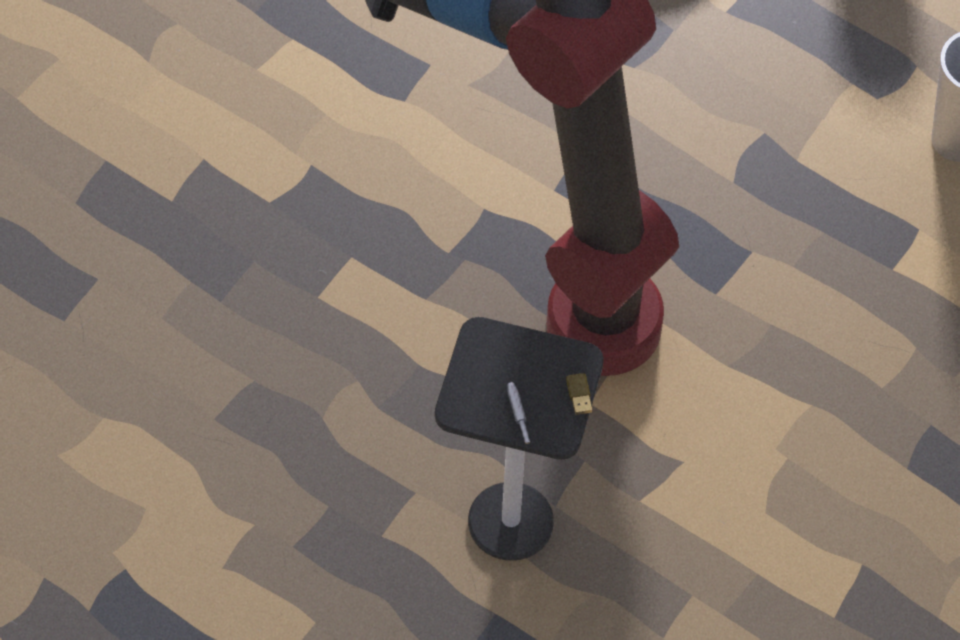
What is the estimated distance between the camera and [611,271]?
219.5 centimetres

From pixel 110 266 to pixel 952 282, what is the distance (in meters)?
0.698

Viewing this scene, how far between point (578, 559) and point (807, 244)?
35.4 centimetres

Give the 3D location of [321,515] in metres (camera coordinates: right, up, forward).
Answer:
(-0.125, -0.154, 2.247)

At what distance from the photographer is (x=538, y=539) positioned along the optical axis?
223.1 centimetres

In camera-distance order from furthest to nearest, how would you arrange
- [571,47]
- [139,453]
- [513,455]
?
[139,453], [513,455], [571,47]

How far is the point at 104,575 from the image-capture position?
7.271ft

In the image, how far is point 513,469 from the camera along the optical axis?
2153 mm

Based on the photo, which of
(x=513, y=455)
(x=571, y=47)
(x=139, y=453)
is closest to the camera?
(x=571, y=47)

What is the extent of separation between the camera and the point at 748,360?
7.634 ft

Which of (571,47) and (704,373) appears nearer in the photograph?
(571,47)

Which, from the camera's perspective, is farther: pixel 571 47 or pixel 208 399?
pixel 208 399

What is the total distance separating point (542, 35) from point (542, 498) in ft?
1.460

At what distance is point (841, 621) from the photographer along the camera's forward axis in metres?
2.209

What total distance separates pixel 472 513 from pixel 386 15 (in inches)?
15.64

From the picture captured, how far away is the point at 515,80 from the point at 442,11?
1.299 ft

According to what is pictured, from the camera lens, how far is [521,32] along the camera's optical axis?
1975 mm

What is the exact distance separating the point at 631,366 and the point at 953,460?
0.268m

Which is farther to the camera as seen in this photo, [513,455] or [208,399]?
[208,399]

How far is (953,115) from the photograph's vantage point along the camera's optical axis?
237.2 cm

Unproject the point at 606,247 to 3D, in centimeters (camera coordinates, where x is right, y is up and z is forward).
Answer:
(9.7, 5.6, 219.2)

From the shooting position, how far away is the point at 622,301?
221.4cm

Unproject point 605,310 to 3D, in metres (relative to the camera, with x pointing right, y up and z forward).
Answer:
(0.098, 0.007, 2.224)
